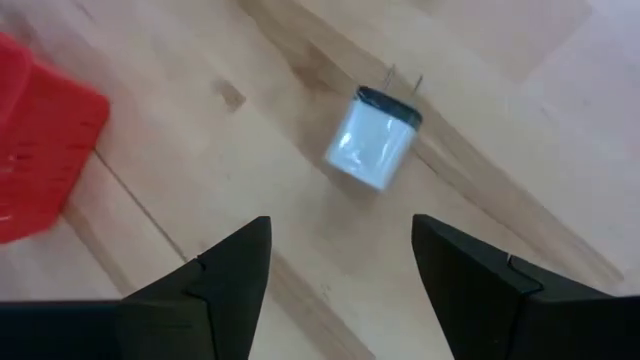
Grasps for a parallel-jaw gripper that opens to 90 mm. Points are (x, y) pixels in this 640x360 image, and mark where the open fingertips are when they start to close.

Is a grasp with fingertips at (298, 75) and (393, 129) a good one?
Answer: No

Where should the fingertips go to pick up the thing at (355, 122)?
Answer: [[329, 122], [424, 169]]

